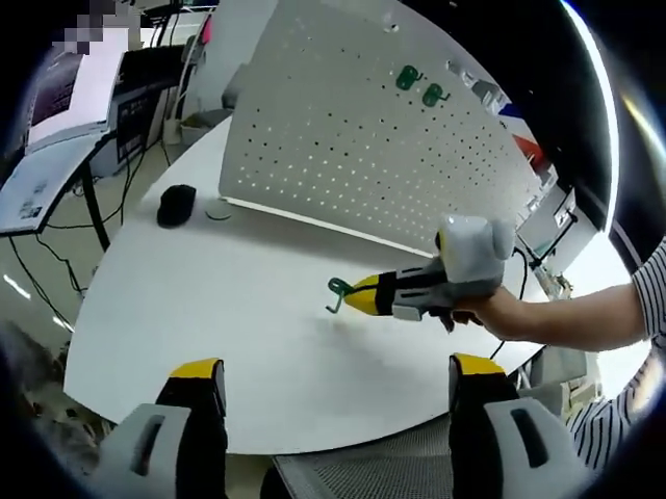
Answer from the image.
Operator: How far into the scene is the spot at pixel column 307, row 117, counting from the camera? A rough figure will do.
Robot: 28 cm.
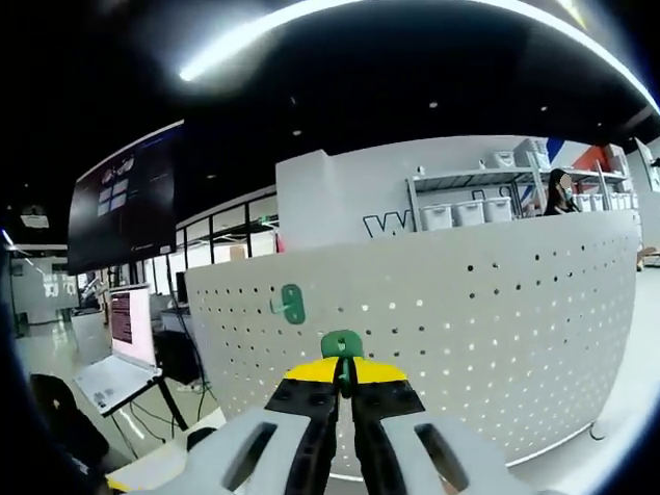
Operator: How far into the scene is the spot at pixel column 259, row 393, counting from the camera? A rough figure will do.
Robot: 25 cm.
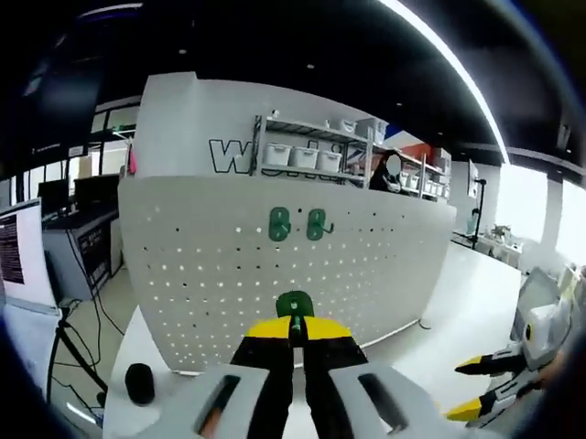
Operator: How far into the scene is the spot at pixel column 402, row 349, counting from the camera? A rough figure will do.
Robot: 37 cm.
